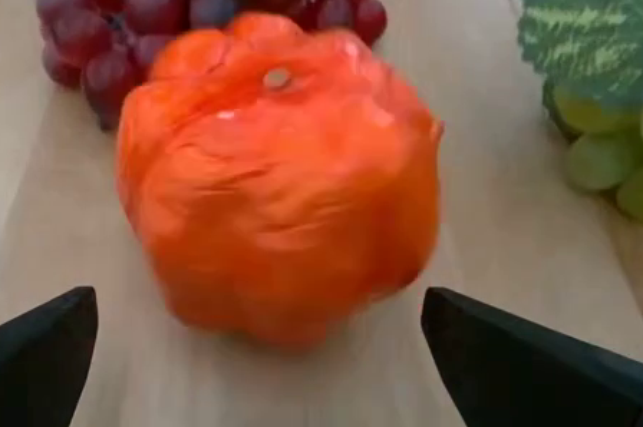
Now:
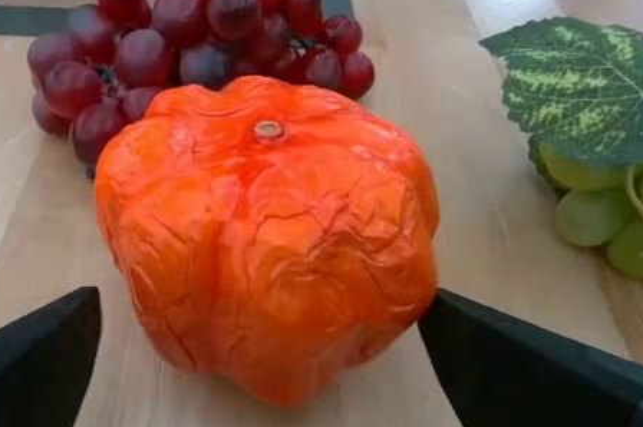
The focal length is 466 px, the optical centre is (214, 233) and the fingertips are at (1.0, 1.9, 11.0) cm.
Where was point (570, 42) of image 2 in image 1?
out of view
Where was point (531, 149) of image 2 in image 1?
[545, 95]
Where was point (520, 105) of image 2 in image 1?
[535, 45]
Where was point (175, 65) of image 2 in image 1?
[185, 11]
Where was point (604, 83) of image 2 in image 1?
[623, 20]
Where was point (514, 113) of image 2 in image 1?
[529, 54]
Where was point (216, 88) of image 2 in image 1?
[225, 32]
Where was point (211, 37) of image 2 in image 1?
out of view
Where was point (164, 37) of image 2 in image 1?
out of view
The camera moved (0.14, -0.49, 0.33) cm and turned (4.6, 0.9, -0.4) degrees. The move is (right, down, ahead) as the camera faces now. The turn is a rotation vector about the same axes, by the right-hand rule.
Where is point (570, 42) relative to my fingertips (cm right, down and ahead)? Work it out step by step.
In image 1: out of view, so can't triangulate
Estimated depth ≈ 12.4 cm
Right of the camera ≈ 9.6 cm
Down from the camera ≈ -5.2 cm
From the fingertips = (right, down, depth) - fingertips = (9.6, -5.2, 12.4) - (1.0, 1.9, 11.0) = (8.6, -7.1, 1.4) cm
Would closing now pinch that exact spot? no
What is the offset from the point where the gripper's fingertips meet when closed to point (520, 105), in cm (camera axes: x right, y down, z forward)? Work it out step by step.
In image 1: (535, 45)
Lens distortion: small
Corrected for the turn = (535, 45) rotated by (-4.6, -0.9, 0.4) degrees = (517, 91)
Parallax in y = 91 - 105 = -14 px
Pixels from centre = 91 - 233 = -142 px
Depth = (focal length × move down - pixels from centre × move ahead) / parallax = (466 × (-0.49) - (-142) × 0.33) / (-14) = (-228.34 - (-46.86)) / (-14) = -181.48 / (-14) = 13.0 cm
Right of the camera = (x - centre x) × depth / focal length = (520 - 214) × 13.0 / 466 = 8.5 cm
Down from the camera = (y - centre y) × depth / focal length = (105 - 233) × 13.0 / 466 = -3.6 cm
From the fingertips = (right, down, depth) - fingertips = (8.5, -3.6, 13.0) - (1.0, 1.9, 11.0) = (7.5, -5.5, 2.0) cm
Would closing now pinch that exact spot? no
